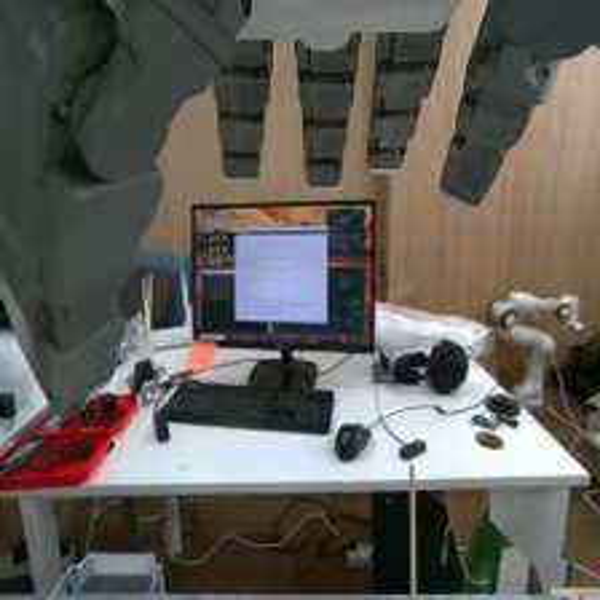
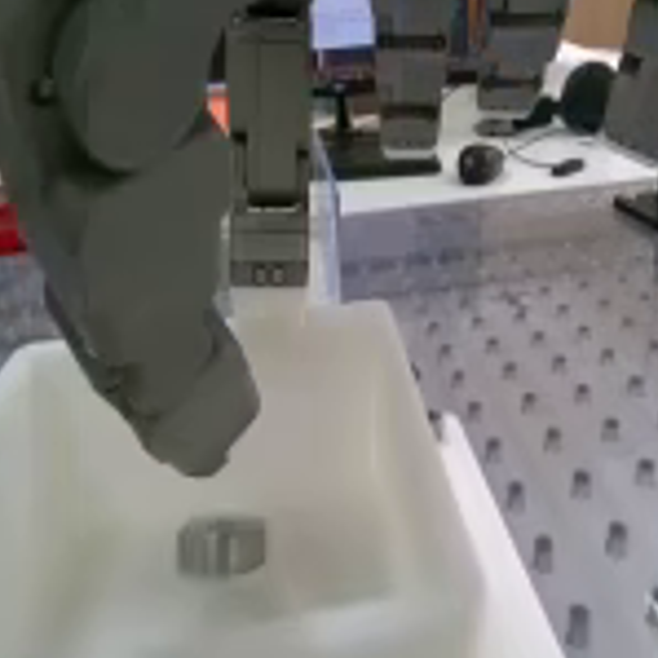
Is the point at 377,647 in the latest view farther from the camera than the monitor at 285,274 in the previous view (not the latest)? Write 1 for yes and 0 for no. 0
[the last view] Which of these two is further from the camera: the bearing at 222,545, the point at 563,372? the point at 563,372
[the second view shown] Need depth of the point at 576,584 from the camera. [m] 0.17 metres
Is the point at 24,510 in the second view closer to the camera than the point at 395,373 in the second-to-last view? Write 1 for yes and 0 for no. 1
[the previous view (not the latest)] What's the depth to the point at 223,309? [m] 1.08 metres
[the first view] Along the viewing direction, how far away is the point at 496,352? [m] 2.68 metres
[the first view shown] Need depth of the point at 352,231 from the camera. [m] 1.02 metres
